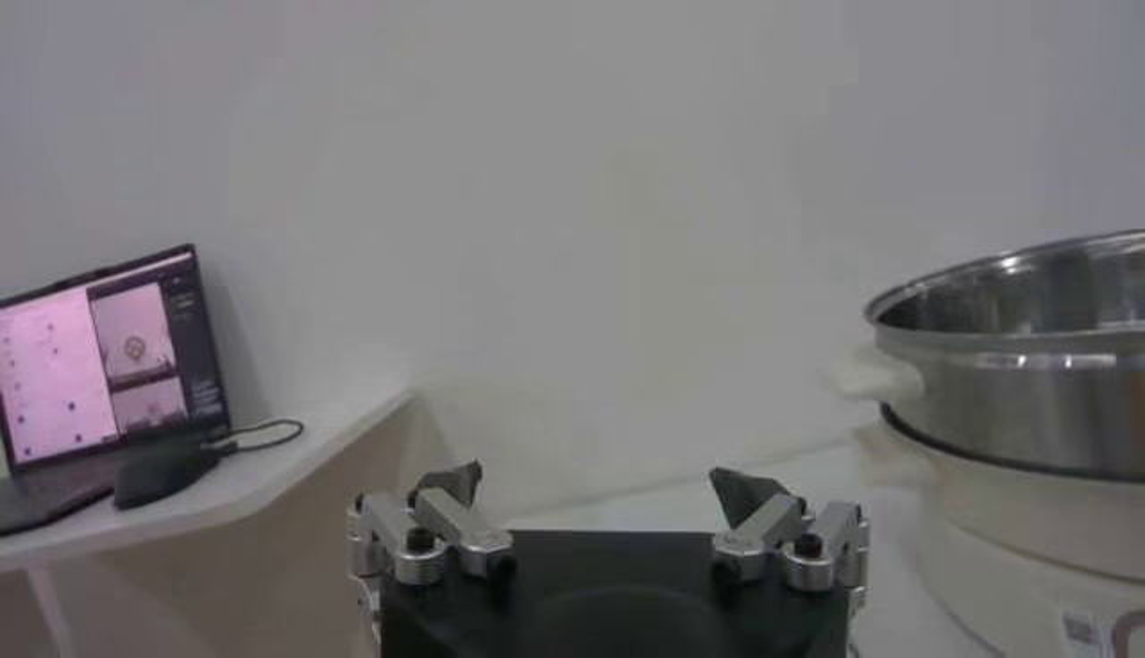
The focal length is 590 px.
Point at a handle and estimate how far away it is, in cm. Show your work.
Pixel: (868, 376)
Opposite edges: (829, 372), (918, 372)
Apparent size = 918 - 829 = 89 px
Actual size: about 5.8 cm
Distance = focal length * actual size / apparent size = 590 * 5.8 / 89 = 38.4 cm
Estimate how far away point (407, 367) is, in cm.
78.3
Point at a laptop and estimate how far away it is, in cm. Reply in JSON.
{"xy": [110, 362], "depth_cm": 78.7}
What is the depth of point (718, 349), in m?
0.725
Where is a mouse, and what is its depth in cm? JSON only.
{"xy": [165, 469], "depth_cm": 52.8}
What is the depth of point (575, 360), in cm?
75.1
